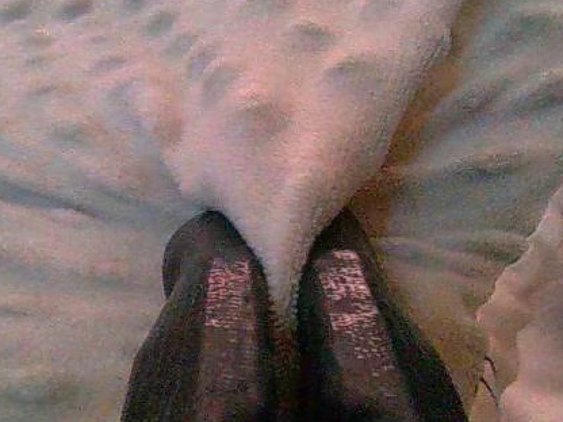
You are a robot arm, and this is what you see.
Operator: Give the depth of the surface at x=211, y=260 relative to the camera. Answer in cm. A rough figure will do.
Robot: 7 cm
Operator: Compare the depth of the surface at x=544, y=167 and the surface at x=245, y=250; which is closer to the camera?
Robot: the surface at x=245, y=250
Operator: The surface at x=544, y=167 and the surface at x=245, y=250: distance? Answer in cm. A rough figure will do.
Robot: 6 cm
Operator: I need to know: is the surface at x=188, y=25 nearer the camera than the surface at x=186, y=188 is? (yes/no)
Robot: no
